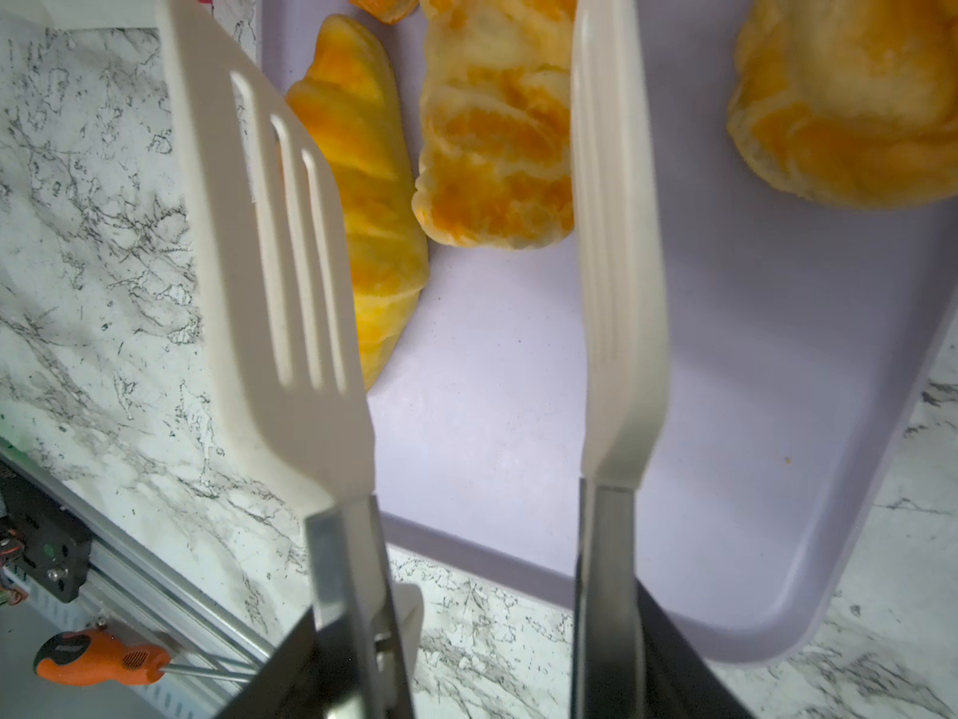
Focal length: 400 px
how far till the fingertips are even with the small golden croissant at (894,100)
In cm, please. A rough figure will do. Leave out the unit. 5
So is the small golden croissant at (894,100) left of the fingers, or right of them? right
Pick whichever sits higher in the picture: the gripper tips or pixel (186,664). the gripper tips
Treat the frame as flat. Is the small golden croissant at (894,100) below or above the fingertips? above
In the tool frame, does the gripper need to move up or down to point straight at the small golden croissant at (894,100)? up
